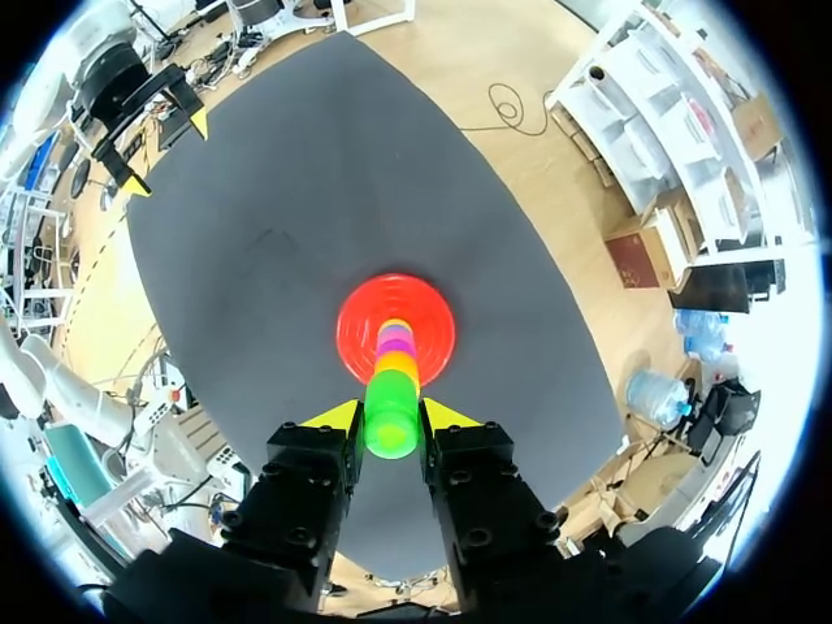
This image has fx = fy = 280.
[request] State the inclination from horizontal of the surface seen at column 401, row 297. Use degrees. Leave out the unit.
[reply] 1
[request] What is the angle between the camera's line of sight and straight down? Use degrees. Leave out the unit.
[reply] 5
